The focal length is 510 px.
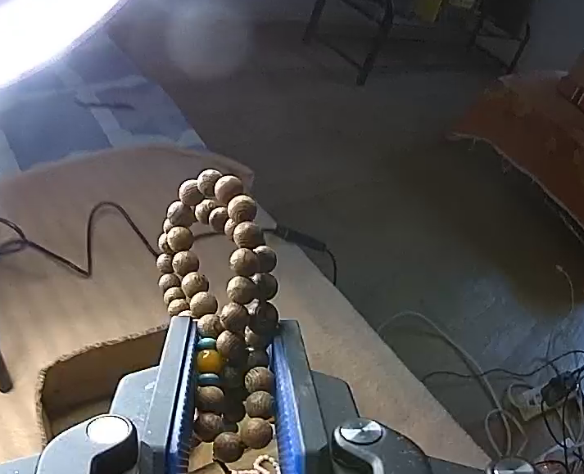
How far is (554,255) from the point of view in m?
1.387

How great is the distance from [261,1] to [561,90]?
1.228 m

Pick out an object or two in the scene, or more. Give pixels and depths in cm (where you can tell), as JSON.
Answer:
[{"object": "long brown wooden bead necklace", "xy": [221, 255]}, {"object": "cardboard box", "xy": [82, 377], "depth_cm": 30.5}]

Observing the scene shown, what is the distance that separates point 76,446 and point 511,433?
971 millimetres

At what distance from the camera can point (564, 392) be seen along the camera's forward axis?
86.1 cm

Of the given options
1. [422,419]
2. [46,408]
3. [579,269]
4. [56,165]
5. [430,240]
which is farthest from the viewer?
[579,269]

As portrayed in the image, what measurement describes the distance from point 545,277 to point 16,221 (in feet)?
4.276

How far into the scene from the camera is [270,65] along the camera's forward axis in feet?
5.399

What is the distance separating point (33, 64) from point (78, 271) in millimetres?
231

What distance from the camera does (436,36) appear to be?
2.624 m

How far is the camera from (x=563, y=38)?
8.055 ft

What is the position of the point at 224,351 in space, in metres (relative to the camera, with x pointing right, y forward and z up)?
(-0.015, 0.109, -0.026)

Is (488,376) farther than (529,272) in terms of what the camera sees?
No

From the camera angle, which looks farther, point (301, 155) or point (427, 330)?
point (301, 155)

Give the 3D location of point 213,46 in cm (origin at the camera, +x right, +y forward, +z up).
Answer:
(-26.1, 162.9, 65.4)

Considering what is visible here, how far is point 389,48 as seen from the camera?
219.8 cm

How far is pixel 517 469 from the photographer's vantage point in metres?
0.068

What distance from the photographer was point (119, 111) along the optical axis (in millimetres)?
622
